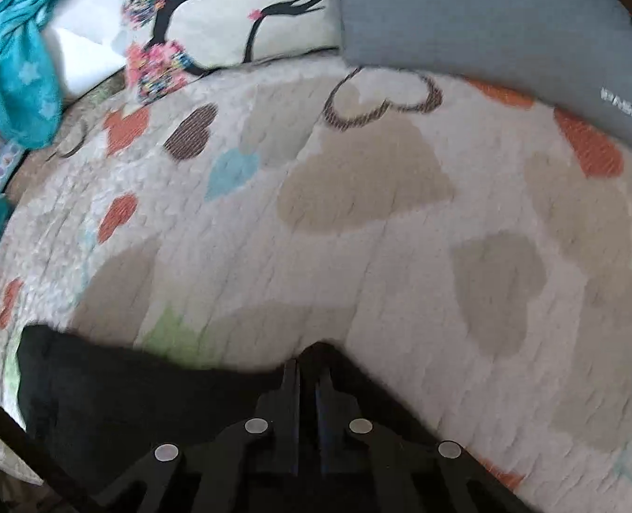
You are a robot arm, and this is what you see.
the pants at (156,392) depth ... 13.1 cm.
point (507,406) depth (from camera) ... 10.5 cm.
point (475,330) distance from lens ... 12.6 cm.
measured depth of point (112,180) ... 29.4 cm.
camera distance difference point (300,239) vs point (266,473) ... 12.0 cm.
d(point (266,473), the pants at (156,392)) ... 10.9 cm.
